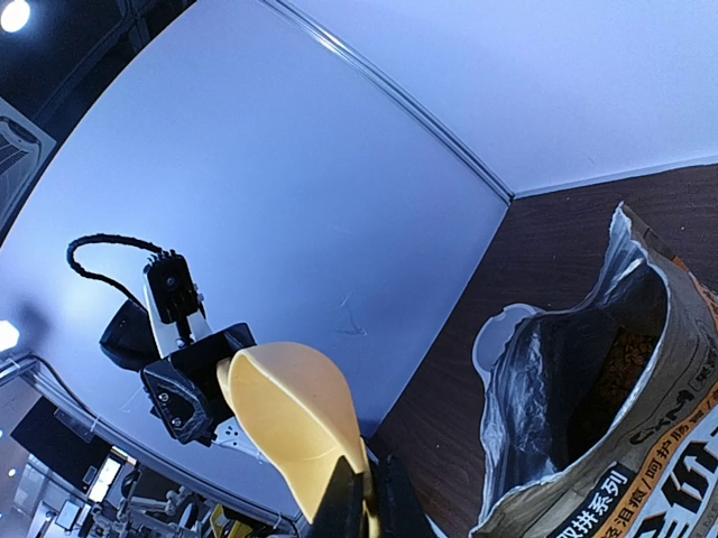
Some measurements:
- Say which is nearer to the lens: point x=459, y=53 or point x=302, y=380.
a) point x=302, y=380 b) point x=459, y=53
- a
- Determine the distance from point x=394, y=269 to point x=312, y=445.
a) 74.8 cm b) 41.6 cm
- a
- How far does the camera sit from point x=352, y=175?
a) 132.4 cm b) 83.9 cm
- b
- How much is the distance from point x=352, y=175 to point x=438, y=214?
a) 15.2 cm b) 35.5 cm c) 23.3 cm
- c
